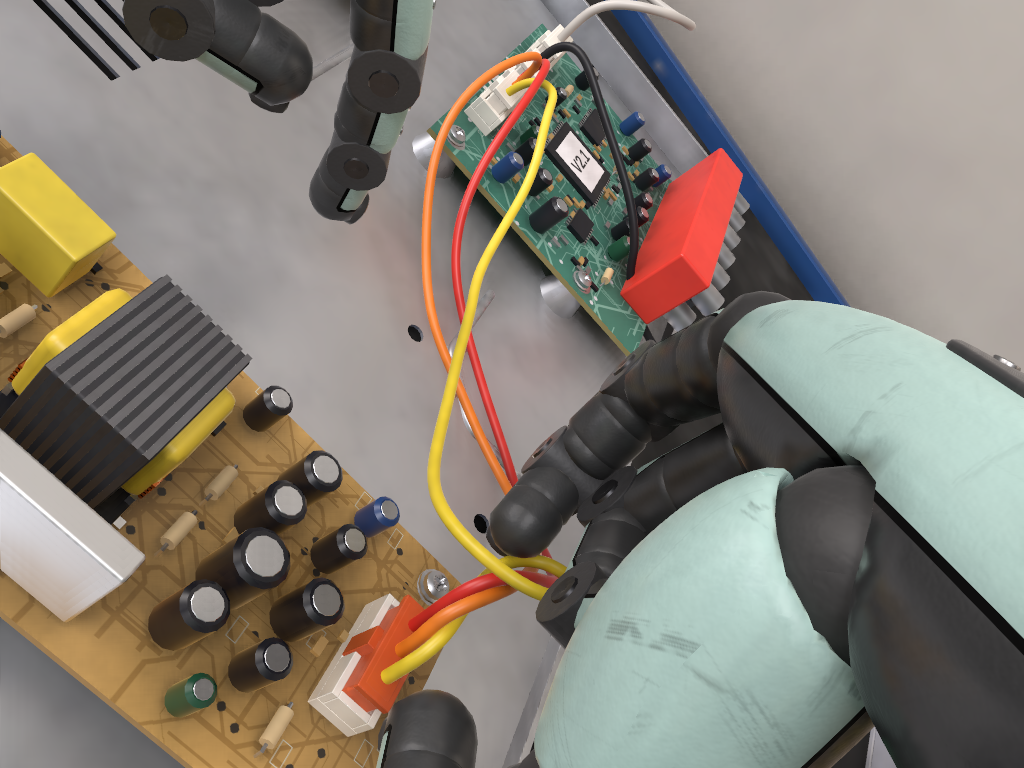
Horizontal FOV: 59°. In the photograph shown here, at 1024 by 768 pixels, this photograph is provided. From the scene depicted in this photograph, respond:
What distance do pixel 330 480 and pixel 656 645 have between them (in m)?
0.092

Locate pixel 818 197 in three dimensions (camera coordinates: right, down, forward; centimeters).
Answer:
(15.8, -9.6, 46.1)

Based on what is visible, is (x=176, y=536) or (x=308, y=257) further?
(x=308, y=257)

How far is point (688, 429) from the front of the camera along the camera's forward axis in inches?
11.93

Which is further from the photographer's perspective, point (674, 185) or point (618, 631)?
point (674, 185)

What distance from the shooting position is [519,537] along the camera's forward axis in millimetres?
152

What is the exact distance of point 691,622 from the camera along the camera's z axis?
0.250 feet

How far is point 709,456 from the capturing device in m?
0.137

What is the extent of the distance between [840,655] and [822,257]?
0.432 metres

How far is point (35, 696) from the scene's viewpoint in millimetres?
130

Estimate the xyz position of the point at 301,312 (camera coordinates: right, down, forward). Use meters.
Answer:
(-0.047, -0.016, 0.199)

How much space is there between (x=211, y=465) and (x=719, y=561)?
0.105 metres

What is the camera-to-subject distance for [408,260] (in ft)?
0.763

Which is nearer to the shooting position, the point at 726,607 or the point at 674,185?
the point at 726,607

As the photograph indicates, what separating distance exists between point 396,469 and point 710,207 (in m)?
0.156

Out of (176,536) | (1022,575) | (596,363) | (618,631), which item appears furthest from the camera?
(596,363)

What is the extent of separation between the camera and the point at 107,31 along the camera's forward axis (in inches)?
7.69

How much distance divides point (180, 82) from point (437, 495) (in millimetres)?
117

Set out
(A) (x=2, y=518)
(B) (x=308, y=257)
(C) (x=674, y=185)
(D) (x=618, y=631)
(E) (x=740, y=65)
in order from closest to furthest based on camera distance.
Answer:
(D) (x=618, y=631) → (A) (x=2, y=518) → (B) (x=308, y=257) → (C) (x=674, y=185) → (E) (x=740, y=65)

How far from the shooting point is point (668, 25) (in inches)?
17.91

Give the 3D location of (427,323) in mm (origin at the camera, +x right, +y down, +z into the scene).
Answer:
(-21, -15, 227)

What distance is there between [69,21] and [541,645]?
170mm

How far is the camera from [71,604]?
0.406 feet
